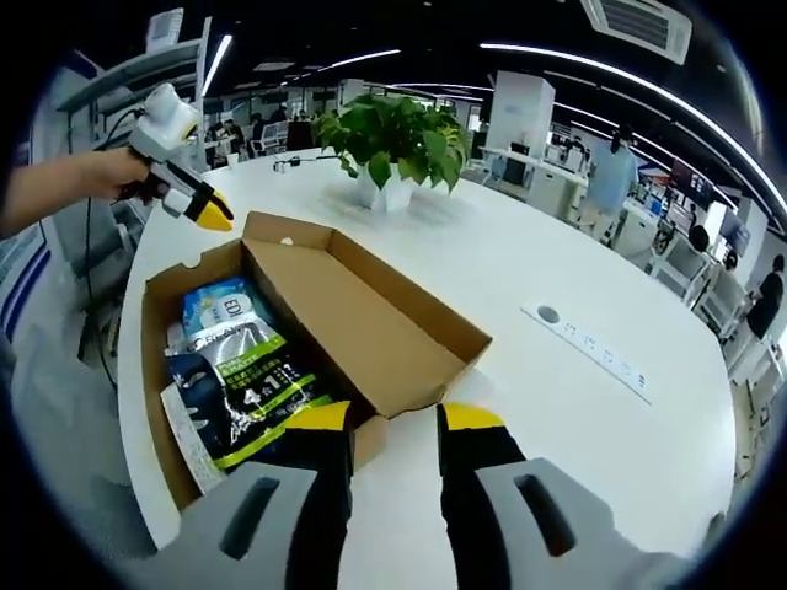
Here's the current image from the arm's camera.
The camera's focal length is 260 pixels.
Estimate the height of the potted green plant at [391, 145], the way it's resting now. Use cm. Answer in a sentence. Its top is 25.9 cm up.
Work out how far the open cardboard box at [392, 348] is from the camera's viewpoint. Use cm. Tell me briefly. Approximately 23.5 cm.
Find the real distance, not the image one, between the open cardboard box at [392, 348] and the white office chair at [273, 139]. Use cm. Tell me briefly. About 534.4 cm.
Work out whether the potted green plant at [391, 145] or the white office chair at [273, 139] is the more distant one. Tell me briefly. Looks like the white office chair.
